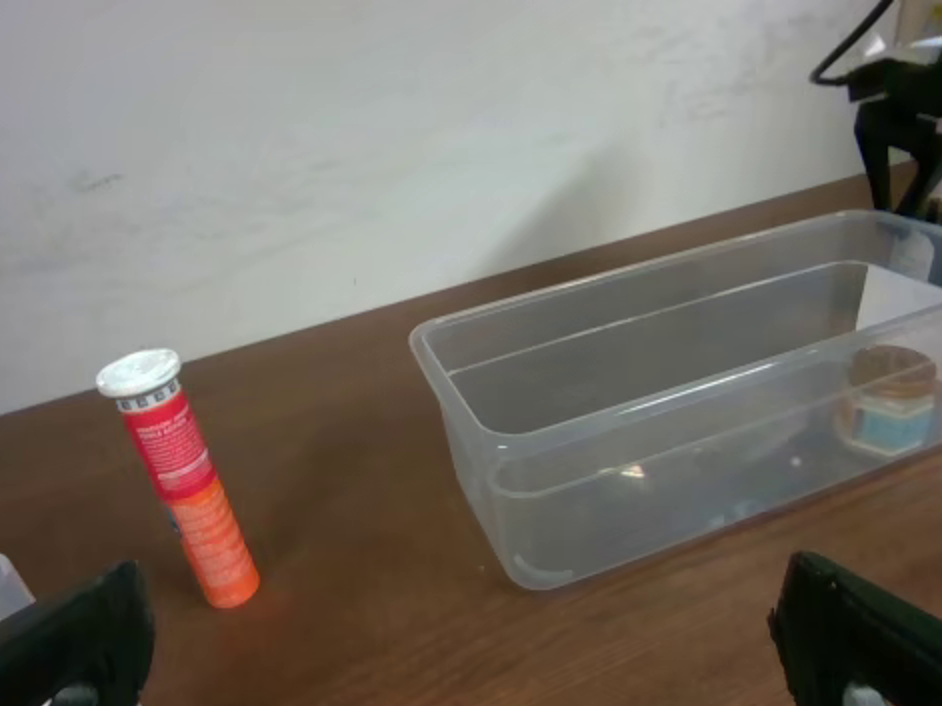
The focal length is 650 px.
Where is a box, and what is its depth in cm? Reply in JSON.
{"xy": [661, 461], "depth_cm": 29.4}
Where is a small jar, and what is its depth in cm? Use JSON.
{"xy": [889, 407], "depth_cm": 33.5}
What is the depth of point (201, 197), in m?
0.568
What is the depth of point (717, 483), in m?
0.315
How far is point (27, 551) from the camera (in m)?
0.400
